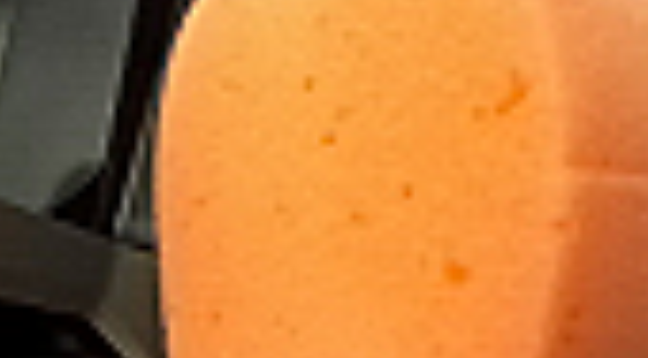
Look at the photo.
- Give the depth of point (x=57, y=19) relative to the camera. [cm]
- Approx. 56.0 centimetres.
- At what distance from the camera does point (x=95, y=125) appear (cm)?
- Approx. 51.7 centimetres.
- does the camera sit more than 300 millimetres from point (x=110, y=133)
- Yes.
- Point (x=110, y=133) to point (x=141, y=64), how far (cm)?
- Approx. 6.3 centimetres.
